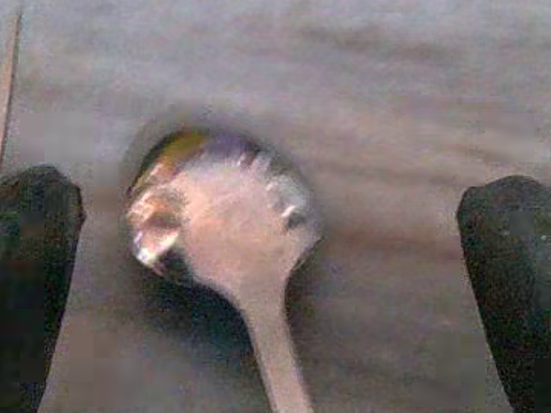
**Question:** please estimate depth for point x=84, y=132
(Unit: mm) Answer in JSON.
**Answer:** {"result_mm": 154}

**Question:** What's the depth of point x=257, y=251 in this frame? (Unit: mm) Answer in JSON.
**Answer:** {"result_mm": 115}

**Question:** distance from camera to point x=187, y=25? (Unit: mm) Answer in JSON.
**Answer:** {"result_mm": 189}

**Question:** Tell me how far into the scene point x=172, y=81 sits, measured from the camera. (Unit: mm) Answer in JSON.
**Answer:** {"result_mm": 169}

**Question:** I'm wondering how far point x=257, y=251 is from point x=224, y=407. (Unit: mm) Answer in JSON.
**Answer:** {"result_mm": 28}

